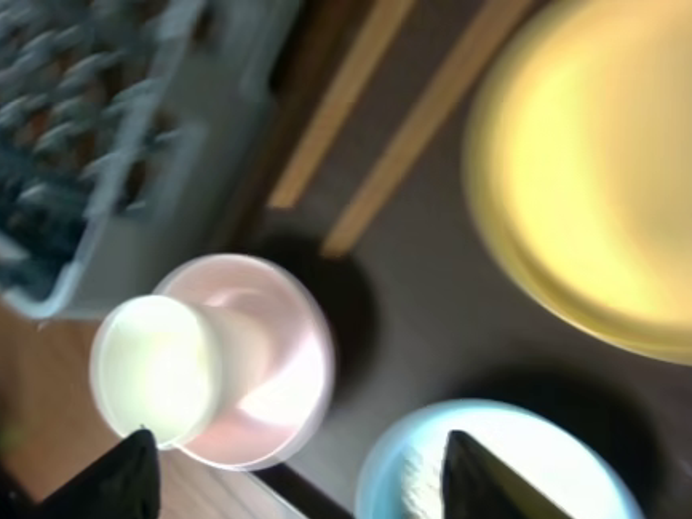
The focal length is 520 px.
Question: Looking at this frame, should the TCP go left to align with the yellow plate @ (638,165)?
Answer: no

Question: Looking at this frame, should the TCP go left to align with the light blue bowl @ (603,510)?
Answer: no

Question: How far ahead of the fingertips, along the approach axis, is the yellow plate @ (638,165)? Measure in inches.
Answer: 7.3 in

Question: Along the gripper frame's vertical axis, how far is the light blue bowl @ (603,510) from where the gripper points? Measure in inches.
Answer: 4.4 in down

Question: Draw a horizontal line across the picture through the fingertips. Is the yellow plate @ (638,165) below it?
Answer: no

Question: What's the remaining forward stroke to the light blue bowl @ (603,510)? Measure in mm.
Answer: 94 mm

